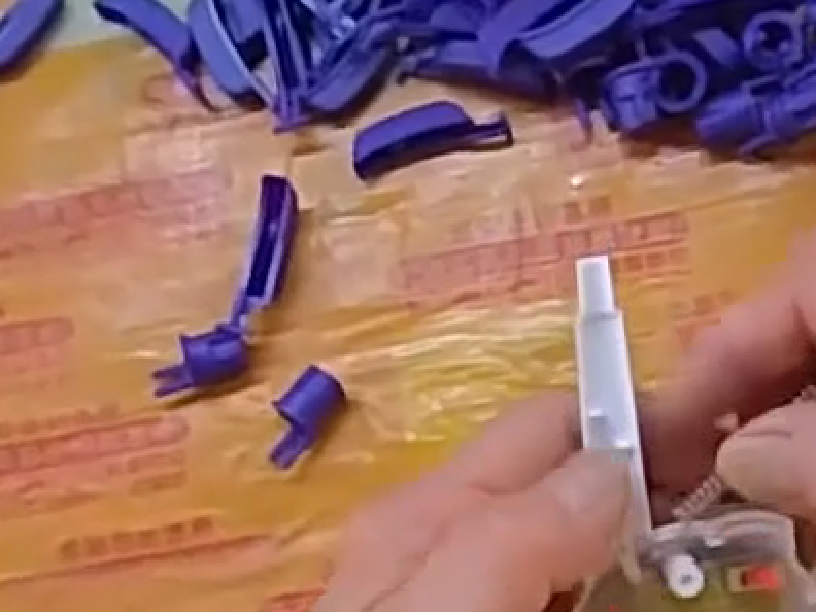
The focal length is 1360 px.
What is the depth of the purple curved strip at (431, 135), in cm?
37.1
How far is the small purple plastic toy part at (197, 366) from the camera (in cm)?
36.7
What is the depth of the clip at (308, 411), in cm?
36.2
